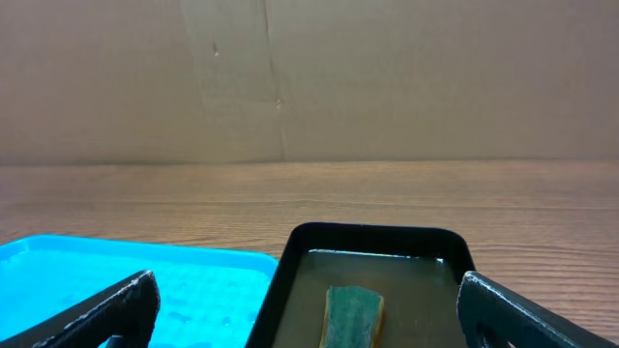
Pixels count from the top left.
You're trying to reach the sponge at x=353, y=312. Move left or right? Right.
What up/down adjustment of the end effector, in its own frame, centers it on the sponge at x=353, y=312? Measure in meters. 0.147 meters down.
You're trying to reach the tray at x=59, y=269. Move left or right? Left.
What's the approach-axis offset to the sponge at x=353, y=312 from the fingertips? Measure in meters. ~0.121 meters.
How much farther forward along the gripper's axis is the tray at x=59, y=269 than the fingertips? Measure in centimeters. ~23.5 centimeters.
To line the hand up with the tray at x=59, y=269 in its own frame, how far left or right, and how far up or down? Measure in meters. 0.317 meters left and 0.205 meters down.
